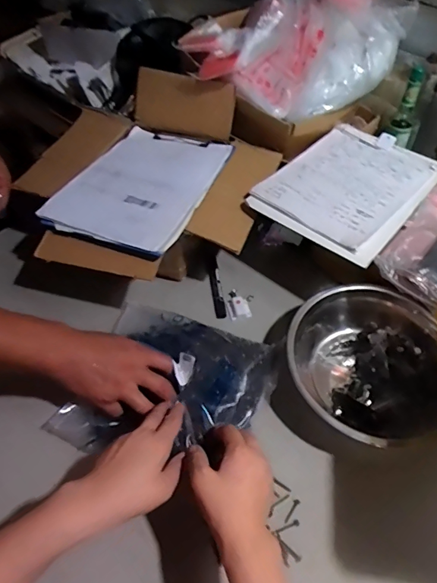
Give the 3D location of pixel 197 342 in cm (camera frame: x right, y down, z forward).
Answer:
(-3.0, 7.5, 65.1)

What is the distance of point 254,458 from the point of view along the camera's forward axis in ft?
1.565

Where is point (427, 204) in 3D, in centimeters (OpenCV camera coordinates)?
(35.1, -14.5, 71.5)

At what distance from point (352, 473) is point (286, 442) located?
0.307ft

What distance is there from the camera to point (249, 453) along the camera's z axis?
47.8 cm

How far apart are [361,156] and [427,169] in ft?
0.383

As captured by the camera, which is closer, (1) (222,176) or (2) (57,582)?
(2) (57,582)

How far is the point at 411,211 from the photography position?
694 mm

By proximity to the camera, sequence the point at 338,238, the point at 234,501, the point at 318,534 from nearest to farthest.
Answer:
the point at 234,501
the point at 318,534
the point at 338,238

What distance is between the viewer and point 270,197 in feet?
2.347

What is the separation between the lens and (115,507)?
1.424ft

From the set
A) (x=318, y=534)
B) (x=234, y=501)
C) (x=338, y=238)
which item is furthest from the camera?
(x=338, y=238)

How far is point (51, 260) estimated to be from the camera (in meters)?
0.689

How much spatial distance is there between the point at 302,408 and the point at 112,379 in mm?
262

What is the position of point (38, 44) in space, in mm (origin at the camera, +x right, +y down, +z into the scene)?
(-548, -751, 1322)

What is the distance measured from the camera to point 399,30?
28.86 inches

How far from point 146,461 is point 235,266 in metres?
0.408

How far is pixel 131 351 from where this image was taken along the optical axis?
61.7cm

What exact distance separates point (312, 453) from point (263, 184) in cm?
42.4

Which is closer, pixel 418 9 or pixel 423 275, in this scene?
pixel 423 275

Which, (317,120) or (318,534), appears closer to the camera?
(318,534)

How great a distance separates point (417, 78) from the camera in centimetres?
79.1

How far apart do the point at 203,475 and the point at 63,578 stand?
270 millimetres
